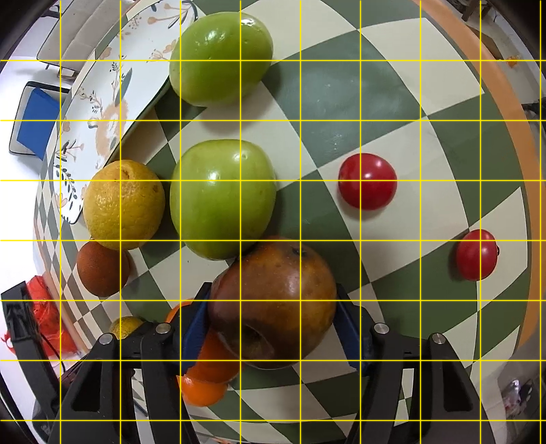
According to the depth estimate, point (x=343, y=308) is 8.8 cm from the camera.
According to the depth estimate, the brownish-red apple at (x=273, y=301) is 7.5 cm from the camera.
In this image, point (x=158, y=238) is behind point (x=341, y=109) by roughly 4.7 cm.
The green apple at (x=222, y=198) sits 7.3 cm from the camera.
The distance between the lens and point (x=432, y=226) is 8.5 cm.
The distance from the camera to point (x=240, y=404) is 15.4 cm.
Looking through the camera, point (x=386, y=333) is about 6.8 cm away.
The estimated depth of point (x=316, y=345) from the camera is 8.2 cm.
